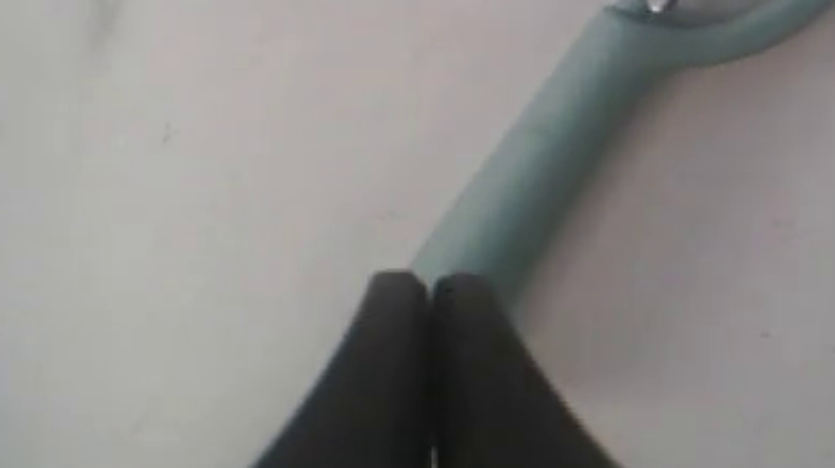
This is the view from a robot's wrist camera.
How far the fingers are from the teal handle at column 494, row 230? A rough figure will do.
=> My estimate: 10 centimeters.
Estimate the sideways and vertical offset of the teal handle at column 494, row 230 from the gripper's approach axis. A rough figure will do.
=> It's 2 centimeters right and 3 centimeters down in the gripper's frame.
